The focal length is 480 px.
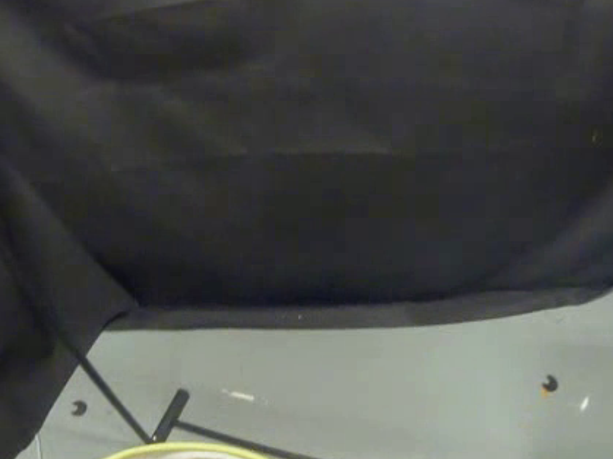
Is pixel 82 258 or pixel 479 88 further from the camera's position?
pixel 82 258

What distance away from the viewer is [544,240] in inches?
40.94

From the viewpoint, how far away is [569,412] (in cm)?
88.3

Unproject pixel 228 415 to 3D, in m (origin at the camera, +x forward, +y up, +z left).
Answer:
(1.081, -0.534, 0.193)

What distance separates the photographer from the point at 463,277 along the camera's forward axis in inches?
44.78

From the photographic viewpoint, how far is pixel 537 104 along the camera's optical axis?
31.87 inches

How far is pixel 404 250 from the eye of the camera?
1.082 metres

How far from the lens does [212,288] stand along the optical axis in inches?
46.51

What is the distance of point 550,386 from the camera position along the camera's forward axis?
958 millimetres

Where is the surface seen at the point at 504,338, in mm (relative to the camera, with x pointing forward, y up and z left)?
(1122, -302, -528)

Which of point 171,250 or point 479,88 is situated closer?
point 479,88

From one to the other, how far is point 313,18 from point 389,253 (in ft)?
2.040

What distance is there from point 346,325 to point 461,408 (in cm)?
42.1

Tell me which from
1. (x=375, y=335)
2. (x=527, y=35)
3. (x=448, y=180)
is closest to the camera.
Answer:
(x=527, y=35)

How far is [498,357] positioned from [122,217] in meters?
0.992

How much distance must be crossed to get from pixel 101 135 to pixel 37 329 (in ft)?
2.257

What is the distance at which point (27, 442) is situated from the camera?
1.081 metres

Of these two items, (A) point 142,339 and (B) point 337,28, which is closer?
(B) point 337,28

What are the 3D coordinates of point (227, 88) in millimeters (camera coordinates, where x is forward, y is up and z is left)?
(826, 302, 138)

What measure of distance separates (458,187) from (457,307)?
1.450 feet

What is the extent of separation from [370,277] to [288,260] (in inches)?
8.37

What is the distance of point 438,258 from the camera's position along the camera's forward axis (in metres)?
1.095

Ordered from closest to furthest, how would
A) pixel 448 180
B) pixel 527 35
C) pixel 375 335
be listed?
pixel 527 35 → pixel 448 180 → pixel 375 335
